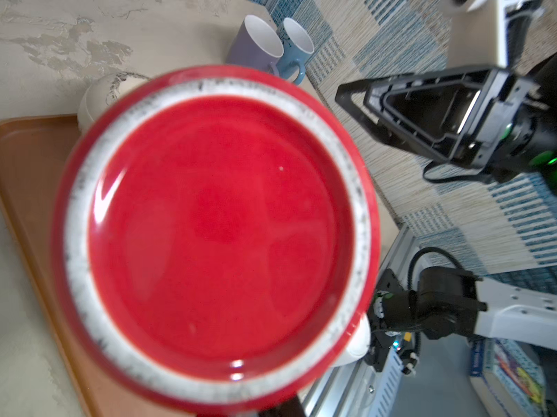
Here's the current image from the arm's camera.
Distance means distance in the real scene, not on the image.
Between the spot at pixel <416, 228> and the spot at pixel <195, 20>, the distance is 0.720 meters.
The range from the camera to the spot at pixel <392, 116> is 0.199 meters.
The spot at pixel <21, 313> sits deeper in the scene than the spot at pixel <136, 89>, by 0.117 meters.
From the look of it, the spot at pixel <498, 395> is 0.565 meters from the camera.
